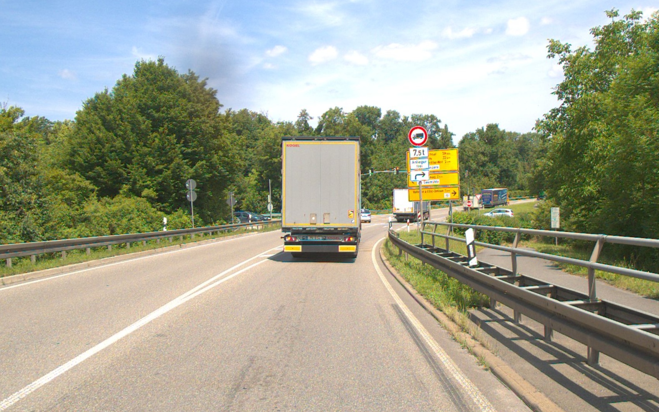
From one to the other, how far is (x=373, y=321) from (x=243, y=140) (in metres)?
42.1

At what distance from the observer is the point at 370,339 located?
8.50m

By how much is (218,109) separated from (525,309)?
4268cm

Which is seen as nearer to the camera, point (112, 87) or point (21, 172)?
point (21, 172)

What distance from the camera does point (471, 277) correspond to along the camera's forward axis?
10477mm

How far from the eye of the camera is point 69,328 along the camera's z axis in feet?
29.4

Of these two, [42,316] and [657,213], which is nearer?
[42,316]

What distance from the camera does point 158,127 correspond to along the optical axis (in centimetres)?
4326

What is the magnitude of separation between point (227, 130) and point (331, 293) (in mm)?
37819

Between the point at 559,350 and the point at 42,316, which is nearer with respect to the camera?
the point at 559,350

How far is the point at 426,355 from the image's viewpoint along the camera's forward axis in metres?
7.53

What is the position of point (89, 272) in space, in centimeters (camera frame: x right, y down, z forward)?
(-621, 166, 1743)

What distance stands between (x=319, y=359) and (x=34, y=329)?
410cm

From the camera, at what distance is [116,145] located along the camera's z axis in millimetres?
39713

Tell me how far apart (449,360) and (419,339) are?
4.09 feet

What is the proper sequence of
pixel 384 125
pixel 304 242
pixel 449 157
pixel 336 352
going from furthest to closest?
pixel 449 157 > pixel 304 242 > pixel 384 125 > pixel 336 352

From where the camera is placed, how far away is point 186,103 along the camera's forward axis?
1720 inches

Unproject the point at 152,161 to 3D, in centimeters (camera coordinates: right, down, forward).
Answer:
(-1038, -250, 3959)

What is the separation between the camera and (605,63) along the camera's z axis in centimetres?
2075

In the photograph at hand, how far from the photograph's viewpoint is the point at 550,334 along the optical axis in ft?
25.6

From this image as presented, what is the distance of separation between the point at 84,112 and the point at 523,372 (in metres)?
39.9

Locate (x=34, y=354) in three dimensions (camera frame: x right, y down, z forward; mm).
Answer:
(-3215, 1545, 7327)

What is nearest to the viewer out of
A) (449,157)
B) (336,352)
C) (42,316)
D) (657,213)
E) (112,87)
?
(336,352)
